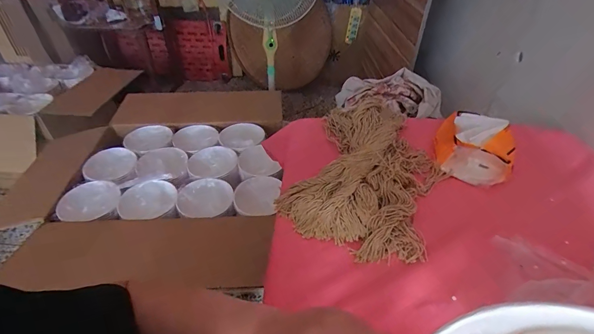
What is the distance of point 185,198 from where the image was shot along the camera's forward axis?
0.955m

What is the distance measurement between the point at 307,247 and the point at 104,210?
762 millimetres

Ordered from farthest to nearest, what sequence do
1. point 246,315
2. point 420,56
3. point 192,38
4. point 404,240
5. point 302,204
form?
point 192,38 → point 420,56 → point 302,204 → point 404,240 → point 246,315

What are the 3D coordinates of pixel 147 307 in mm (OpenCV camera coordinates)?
(-143, 135, 301)

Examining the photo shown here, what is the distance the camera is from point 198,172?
105.5 centimetres

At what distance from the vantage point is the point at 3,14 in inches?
79.11

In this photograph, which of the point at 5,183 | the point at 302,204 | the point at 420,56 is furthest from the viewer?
the point at 5,183

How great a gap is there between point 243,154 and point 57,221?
1.859 feet

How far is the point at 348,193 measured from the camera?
1.556 ft

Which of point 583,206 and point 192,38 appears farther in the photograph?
point 192,38

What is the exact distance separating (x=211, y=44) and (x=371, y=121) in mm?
2381

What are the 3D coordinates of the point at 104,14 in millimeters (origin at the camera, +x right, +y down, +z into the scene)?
(-1242, -985, 2027)

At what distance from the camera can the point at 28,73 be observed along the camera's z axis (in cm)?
155.8

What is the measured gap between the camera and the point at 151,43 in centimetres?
235.2

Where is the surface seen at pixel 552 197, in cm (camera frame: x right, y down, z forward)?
(41.3, 5.0, 50.8)

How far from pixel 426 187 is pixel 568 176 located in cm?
26.1

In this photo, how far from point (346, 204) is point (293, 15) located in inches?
45.92

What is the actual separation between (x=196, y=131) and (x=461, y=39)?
1.125m

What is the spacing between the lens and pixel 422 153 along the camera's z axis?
0.599 meters

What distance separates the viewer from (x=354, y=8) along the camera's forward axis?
87.30 inches

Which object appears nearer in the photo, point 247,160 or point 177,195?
point 177,195

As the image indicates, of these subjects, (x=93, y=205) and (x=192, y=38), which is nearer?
(x=93, y=205)

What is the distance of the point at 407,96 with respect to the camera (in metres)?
1.125
